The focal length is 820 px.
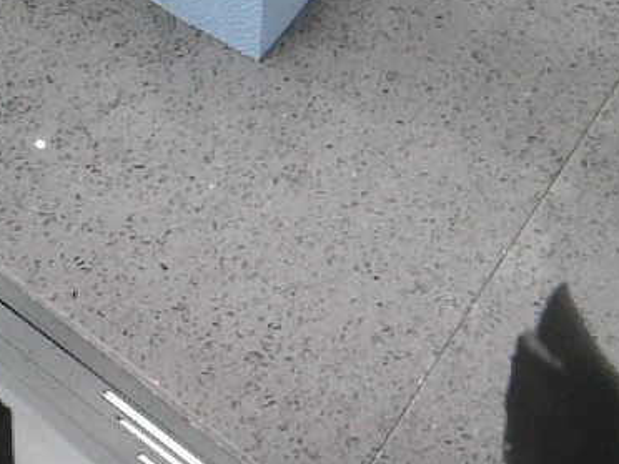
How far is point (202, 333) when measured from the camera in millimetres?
302

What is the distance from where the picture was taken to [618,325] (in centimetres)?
31.9

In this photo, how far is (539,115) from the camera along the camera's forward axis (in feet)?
1.17

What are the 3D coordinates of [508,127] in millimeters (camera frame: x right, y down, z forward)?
(83, -44, 352)

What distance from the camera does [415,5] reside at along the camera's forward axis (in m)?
0.38

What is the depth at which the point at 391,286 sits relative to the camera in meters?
0.32

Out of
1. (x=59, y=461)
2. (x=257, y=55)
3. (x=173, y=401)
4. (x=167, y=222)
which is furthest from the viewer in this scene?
(x=59, y=461)

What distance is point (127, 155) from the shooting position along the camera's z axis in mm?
329

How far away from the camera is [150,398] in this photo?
11.90 inches

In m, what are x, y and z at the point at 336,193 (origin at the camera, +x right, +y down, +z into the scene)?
(0.011, -0.015, 0.331)

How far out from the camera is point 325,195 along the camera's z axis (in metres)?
0.33

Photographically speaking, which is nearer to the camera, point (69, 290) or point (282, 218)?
point (69, 290)

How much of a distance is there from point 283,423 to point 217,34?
168mm

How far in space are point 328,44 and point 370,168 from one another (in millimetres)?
65

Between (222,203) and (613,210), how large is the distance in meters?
0.15

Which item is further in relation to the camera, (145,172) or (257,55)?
(257,55)

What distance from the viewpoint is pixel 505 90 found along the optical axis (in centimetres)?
36.0

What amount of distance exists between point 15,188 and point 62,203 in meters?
0.02

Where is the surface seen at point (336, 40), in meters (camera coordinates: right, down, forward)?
(0.012, -0.085, 0.363)

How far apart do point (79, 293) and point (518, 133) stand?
0.19 metres

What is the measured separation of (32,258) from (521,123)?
0.21 m

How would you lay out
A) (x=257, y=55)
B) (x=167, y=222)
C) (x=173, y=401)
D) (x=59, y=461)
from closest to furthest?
(x=173, y=401), (x=167, y=222), (x=257, y=55), (x=59, y=461)

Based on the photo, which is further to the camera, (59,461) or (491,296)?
(59,461)
